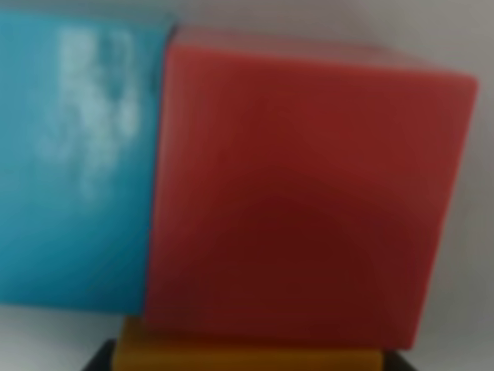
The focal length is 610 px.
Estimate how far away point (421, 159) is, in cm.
9.3
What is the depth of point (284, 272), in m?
0.098
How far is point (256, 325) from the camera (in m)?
0.100
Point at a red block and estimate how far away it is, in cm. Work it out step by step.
Location: (307, 165)
Edges: (157, 177), (446, 208)
Span in pixels = √((446 − 157)² + (208 − 177)²) = 291 px
Physical span ≈ 4.5 cm
Depth = focal length × physical span ÷ span in pixels = 610 × 4.5 ÷ 291 = 9.4 cm
